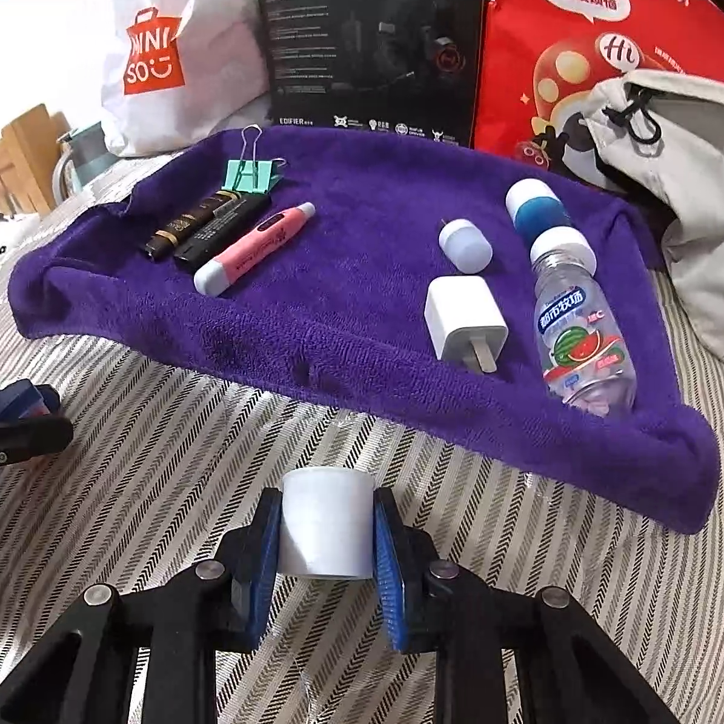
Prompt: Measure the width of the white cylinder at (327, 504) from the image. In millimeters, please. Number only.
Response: 26

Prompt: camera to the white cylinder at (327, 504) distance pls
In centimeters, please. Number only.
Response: 9.9

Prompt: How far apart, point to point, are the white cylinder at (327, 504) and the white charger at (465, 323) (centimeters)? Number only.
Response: 8.0

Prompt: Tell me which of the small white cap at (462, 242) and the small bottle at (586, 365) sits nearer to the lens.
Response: small bottle

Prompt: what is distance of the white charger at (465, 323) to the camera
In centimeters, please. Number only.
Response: 12.6

